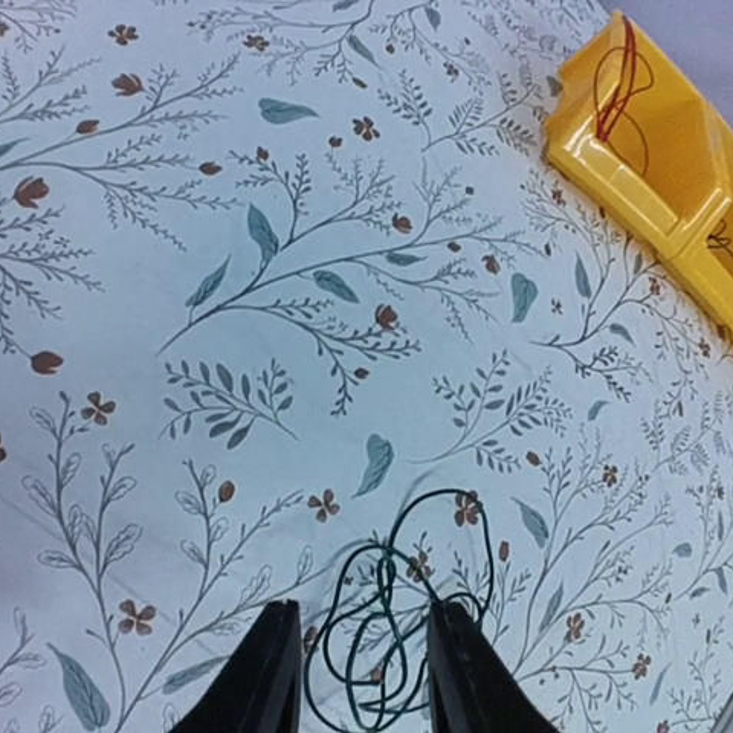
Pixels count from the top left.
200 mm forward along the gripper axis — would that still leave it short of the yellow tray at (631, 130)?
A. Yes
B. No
A.
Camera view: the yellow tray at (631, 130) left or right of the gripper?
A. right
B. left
A.
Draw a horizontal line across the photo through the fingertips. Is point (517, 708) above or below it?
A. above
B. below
B.
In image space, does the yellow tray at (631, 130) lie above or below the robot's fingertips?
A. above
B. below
A.
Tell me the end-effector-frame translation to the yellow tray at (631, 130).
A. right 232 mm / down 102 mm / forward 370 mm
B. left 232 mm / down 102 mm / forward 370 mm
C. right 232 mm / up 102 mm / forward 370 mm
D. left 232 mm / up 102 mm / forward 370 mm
C.
